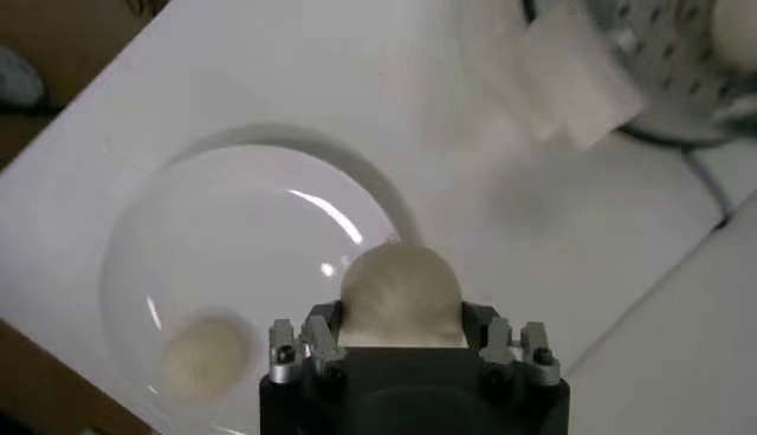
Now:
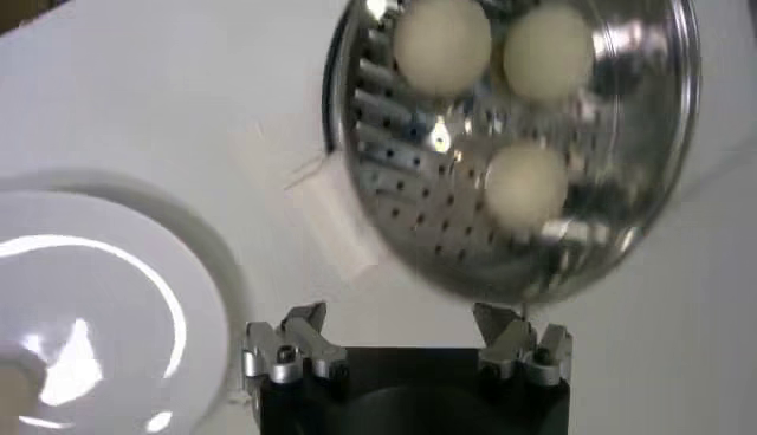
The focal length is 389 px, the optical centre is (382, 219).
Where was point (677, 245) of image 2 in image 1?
out of view
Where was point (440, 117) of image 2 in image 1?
out of view
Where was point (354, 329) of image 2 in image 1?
[525, 260]
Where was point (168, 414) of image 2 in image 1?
hidden
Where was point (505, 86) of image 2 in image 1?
out of view
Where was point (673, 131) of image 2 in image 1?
out of view
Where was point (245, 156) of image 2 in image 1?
[394, 84]
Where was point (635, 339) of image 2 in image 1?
out of view
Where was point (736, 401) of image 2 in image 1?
out of view
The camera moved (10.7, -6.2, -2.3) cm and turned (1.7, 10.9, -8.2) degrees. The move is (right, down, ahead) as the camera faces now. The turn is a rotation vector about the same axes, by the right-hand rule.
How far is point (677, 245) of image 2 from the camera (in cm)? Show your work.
In image 1: out of view, so can't triangulate
Depth by eye ≈ 60.9 cm
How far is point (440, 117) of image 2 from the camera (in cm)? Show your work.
In image 1: out of view, so can't triangulate
Depth by eye ≈ 33.3 cm
